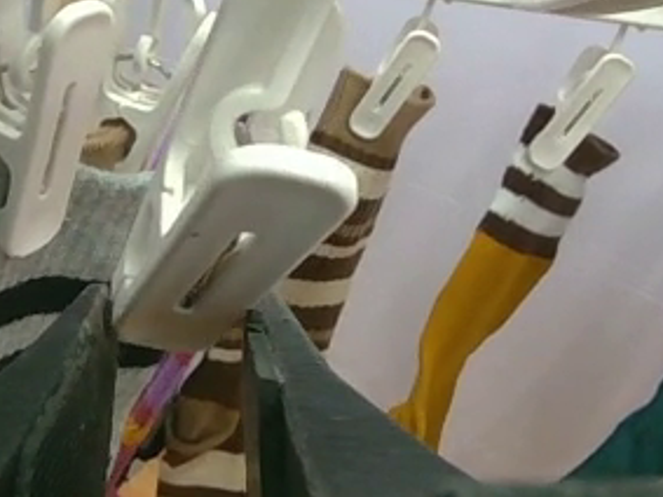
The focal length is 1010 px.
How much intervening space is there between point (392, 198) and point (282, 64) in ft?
1.738

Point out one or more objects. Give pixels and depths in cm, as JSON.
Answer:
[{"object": "clip", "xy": [242, 223], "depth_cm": 11.4}]

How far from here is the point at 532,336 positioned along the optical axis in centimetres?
63.9

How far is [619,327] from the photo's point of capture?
61.9 centimetres

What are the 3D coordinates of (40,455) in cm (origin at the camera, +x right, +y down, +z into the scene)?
(-2.5, 1.8, 8.6)

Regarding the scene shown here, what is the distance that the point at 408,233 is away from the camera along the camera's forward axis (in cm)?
64.8

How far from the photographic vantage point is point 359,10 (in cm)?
60.0

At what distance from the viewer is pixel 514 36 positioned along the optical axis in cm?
57.8

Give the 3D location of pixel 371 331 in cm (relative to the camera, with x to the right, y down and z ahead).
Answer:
(2.4, 5.4, 68.2)

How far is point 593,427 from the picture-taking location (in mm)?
648

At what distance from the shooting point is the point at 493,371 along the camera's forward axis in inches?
25.81

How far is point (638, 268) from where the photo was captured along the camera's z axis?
0.602 meters
